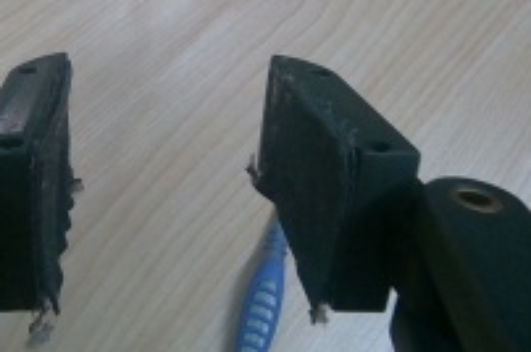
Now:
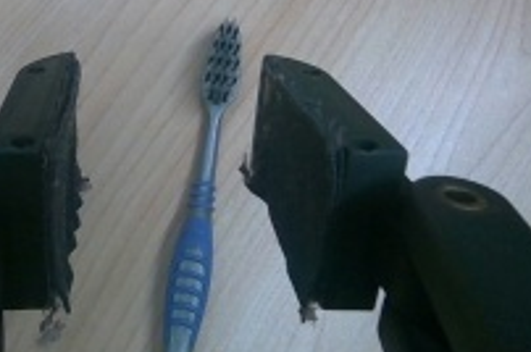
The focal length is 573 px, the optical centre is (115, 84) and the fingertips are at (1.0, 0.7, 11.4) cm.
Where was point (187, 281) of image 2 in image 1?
[260, 309]
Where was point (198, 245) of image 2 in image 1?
[272, 279]
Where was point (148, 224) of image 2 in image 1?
[227, 260]
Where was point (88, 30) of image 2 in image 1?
[191, 92]
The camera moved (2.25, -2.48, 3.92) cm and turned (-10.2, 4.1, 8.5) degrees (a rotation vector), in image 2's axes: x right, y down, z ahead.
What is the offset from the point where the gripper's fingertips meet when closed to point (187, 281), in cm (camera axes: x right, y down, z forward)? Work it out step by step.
Match in image 1: (260, 309)
Lens distortion: small
Corrected for the turn = (260, 309) rotated by (10.2, -4.1, -8.5) degrees = (234, 177)
Parallax in y = 177 - 281 = -104 px
Pixels from centre = 177 - 84 = 93 px
Depth = (focal length · move down - pixels from centre · move ahead) / parallax = (573 · (-2.48) - 93 · 3.92) / (-104) = (-1421.04 - 364.56) / (-104) = -1785.6 / (-104) = 17.2 cm
Right of the camera = (x - centre x) · depth / focal length = (187 - 115) · 17.2 / 573 = 2.2 cm
Down from the camera = (y - centre y) · depth / focal length = (281 - 84) · 17.2 / 573 = 5.9 cm
Offset = (right, down, depth) - fingertips = (2.2, 5.9, 17.2) - (1.0, 0.7, 11.4) = (1.2, 5.2, 5.8) cm
Would closing now pinch that exact spot? no
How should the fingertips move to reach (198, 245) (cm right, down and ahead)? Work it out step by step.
Match in image 1: (272, 279)
Lens distortion: small
Corrected for the turn = (272, 279) rotated by (10.2, -4.1, -8.5) degrees = (242, 148)
Parallax in y = 148 - 245 = -97 px
Pixels from centre = 148 - 84 = 64 px
Depth = (focal length · move down - pixels from centre · move ahead) / parallax = (573 · (-2.48) - 64 · 3.92) / (-97) = (-1421.04 - 250.88) / (-97) = -1671.92 / (-97) = 17.2 cm
Right of the camera = (x - centre x) · depth / focal length = (198 - 115) · 17.2 / 573 = 2.5 cm
Down from the camera = (y - centre y) · depth / focal length = (245 - 84) · 17.2 / 573 = 4.8 cm
Offset = (right, down, depth) - fingertips = (2.5, 4.8, 17.2) - (1.0, 0.7, 11.4) = (1.5, 4.1, 5.8) cm
Would closing now pinch that exact spot? no
